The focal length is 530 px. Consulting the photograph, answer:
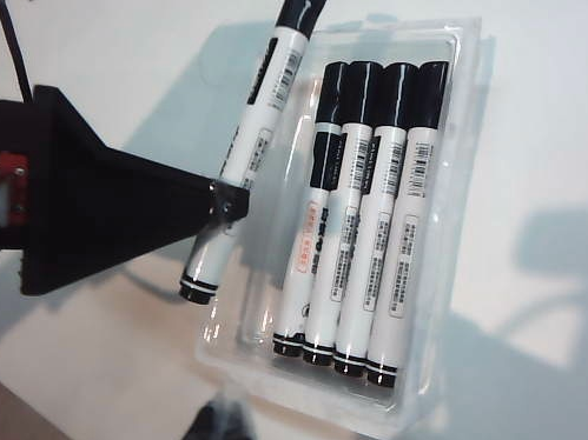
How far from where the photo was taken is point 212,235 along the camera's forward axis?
20.8 cm

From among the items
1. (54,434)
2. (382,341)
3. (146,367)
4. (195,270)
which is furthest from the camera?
(54,434)

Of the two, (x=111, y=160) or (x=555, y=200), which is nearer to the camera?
(x=111, y=160)

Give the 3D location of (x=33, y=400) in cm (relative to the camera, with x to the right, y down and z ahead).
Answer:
(-16.4, 11.4, 33.6)

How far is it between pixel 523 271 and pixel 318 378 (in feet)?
0.32

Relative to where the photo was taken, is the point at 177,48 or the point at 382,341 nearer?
the point at 382,341

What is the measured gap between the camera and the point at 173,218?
19.3 cm

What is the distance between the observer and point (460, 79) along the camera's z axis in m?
0.23

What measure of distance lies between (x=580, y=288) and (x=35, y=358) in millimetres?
311

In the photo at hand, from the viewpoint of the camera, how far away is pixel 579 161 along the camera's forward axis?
22.7 cm

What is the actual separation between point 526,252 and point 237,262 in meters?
0.14

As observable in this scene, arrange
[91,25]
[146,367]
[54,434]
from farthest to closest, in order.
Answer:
[91,25]
[54,434]
[146,367]

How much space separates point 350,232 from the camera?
0.816 feet

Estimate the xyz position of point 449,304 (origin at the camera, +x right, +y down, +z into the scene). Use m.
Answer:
(0.068, 0.037, 0.239)

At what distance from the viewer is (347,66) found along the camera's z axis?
262mm

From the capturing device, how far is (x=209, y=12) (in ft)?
1.08

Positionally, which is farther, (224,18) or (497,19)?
(224,18)

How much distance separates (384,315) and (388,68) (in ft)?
0.38

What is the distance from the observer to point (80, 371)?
1.062ft

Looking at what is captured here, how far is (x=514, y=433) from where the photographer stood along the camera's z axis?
0.22 metres

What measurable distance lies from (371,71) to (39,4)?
29.6 cm

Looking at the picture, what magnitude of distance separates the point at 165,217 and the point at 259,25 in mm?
166

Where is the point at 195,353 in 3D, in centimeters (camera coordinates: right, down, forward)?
(-5.3, 7.2, 28.8)
